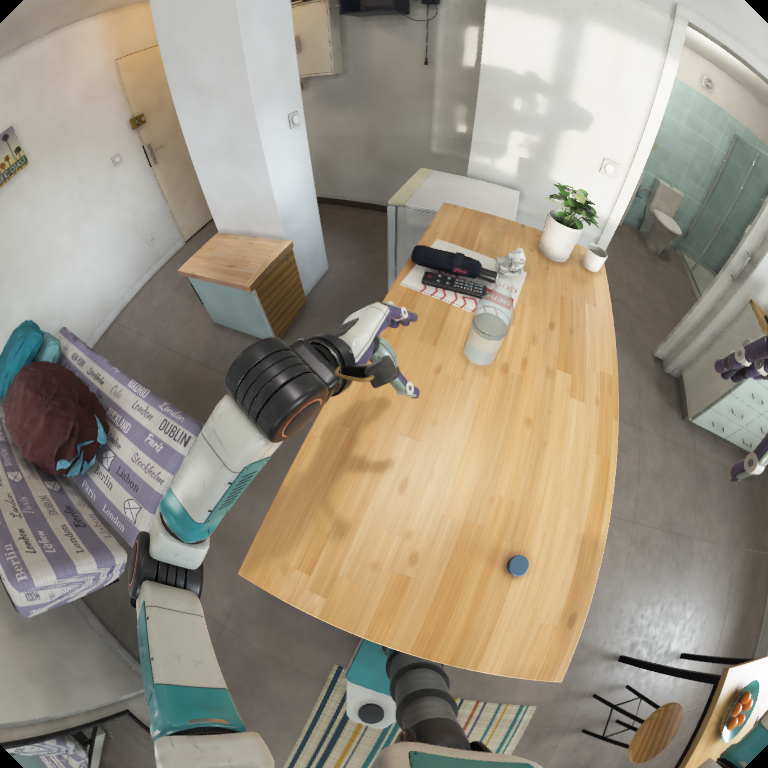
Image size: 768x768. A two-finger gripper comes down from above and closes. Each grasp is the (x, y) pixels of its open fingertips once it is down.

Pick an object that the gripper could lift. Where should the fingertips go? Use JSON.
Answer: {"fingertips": [[513, 581], [517, 549]]}

